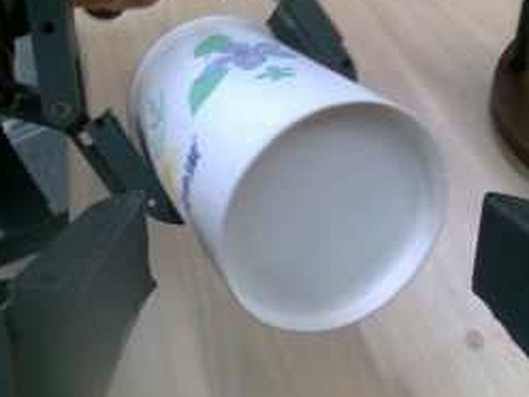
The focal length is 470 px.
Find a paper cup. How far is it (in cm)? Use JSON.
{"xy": [297, 163], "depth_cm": 9.0}
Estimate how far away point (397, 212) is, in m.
0.10
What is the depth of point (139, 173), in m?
0.13
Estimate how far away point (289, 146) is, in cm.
8.8
